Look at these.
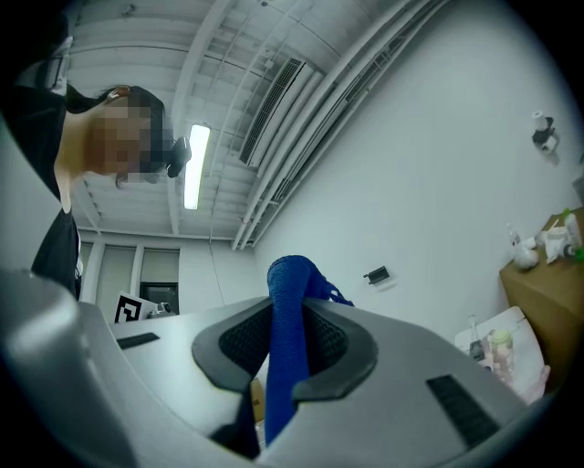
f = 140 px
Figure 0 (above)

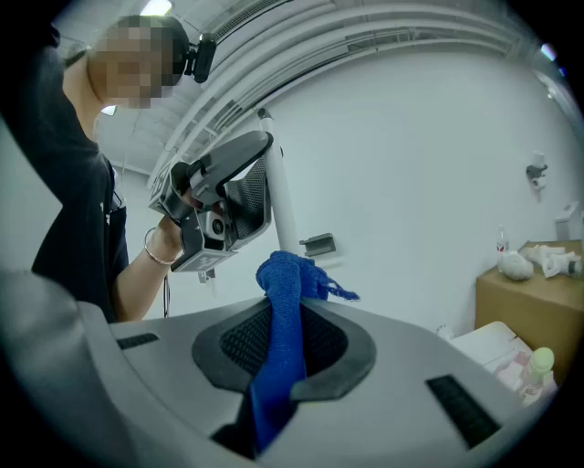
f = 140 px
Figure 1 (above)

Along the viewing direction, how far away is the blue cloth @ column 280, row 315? 92mm
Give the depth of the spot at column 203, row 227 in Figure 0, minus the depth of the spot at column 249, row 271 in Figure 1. 1556mm
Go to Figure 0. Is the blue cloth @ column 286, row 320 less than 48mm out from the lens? no
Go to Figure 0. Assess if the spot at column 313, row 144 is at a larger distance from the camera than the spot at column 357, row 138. yes
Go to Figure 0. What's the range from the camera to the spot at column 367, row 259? 1119mm
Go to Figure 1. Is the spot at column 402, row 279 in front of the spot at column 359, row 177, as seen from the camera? yes
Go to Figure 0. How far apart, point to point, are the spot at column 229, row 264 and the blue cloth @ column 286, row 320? 3033mm
